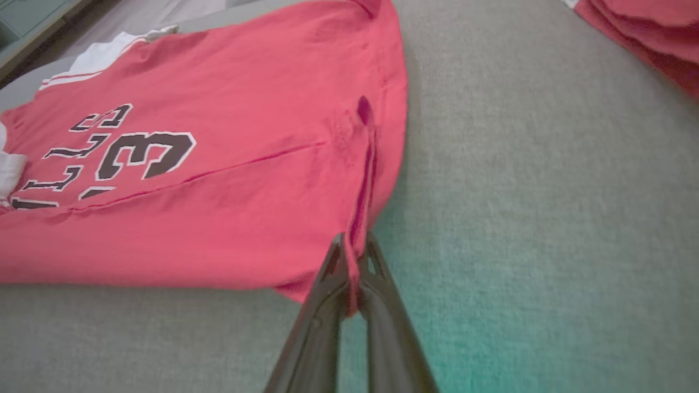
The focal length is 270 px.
Question: Tell me which of the surface at (498, 17) and the surface at (490, 224) sits nearer to the lens. Use a full sentence.
Answer: Of the surface at (498, 17) and the surface at (490, 224), nearest the camera position is the surface at (490, 224).

Question: Could you work out the distance between the surface at (464, 291) and the surface at (398, 242)? Answer in mm. Use a full sentence.
Answer: The distance of the surface at (464, 291) from the surface at (398, 242) is about 34 millimeters.

Question: depth from camera for the surface at (434, 54)
Answer in mm. Tell me briefly.
Answer: The depth at the surface at (434, 54) is 186 millimeters.

Question: Now find how far the surface at (434, 54) is from the surface at (490, 224). Answer in mm. Use a full sentence.
Answer: The surface at (434, 54) lies at a distance from the surface at (490, 224) of about 126 millimeters.

Question: How far off is the surface at (208, 312) from the surface at (584, 166)? Answer in mm. Use a full sentence.
Answer: The surface at (584, 166) and the surface at (208, 312) sit about 193 millimeters from each other.

